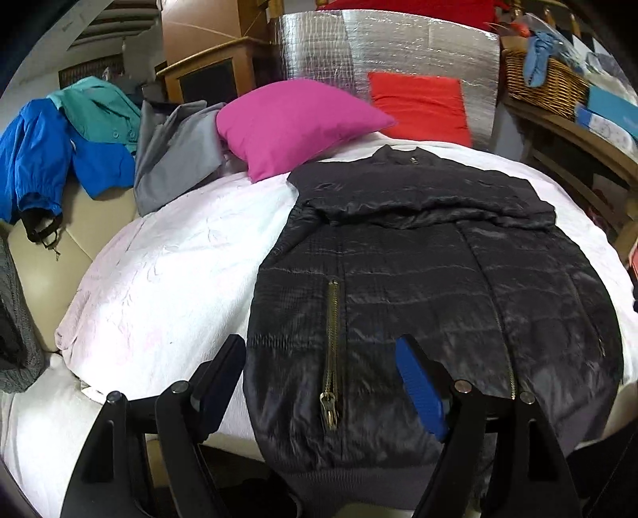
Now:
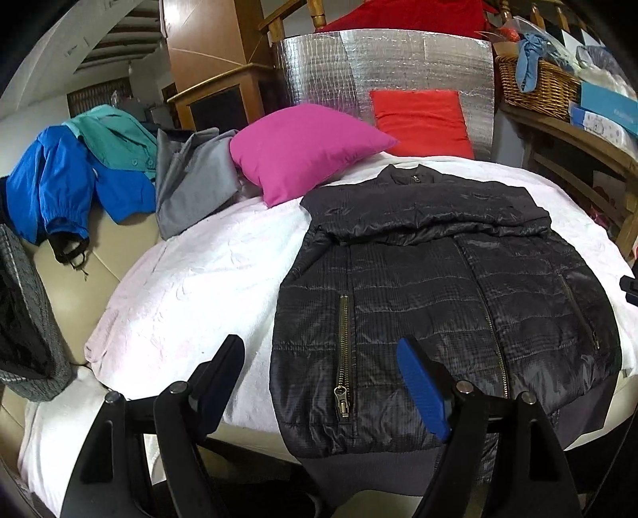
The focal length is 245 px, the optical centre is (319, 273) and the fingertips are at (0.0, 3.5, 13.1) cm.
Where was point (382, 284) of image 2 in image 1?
[378, 270]
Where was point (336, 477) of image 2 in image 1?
[321, 490]
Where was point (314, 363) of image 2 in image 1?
[297, 362]
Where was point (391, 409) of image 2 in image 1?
[388, 422]
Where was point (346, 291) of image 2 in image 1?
[336, 277]
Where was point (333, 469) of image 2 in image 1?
[318, 483]
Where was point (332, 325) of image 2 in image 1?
[319, 317]
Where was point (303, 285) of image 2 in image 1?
[286, 267]
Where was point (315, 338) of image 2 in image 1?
[298, 332]
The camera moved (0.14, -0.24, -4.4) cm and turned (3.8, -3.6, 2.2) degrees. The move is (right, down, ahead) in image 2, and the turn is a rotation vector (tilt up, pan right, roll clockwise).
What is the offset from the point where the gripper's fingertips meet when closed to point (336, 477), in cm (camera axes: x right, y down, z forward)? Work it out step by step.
In image 1: (321, 490)
Lens distortion: too large to triangulate
Depth ~ 18.1 cm
Right of the camera ~ 1.8 cm
Down from the camera ~ 20.4 cm
Offset = (right, down, depth) - fingertips = (1.8, 20.4, 18.1) - (0.0, 3.5, 13.1) = (1.8, 16.9, 5.0) cm
Between the fingers? no
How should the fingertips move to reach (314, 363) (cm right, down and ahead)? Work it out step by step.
In image 1: (297, 362)
Lens distortion: small
Corrected for the turn = (297, 362) rotated by (-3.8, 3.6, -2.2) degrees = (316, 381)
Shift in y = 381 - 363 = 18 px
Pixels from centre = 381 - 273 = 108 px
Depth = (focal length * move down - pixels from centre * move ahead) / shift = (245 * (-0.24) - 108 * (-4.4)) / 18 = (-58.8 - (-475.2)) / 18 = 416.4 / 18 = 23.1 cm
Right of the camera ~ -0.4 cm
Down from the camera ~ 8.9 cm
Offset = (right, down, depth) - fingertips = (-0.4, 8.9, 23.1) - (0.0, 3.5, 13.1) = (-0.4, 5.4, 10.0) cm
Between the fingers? no
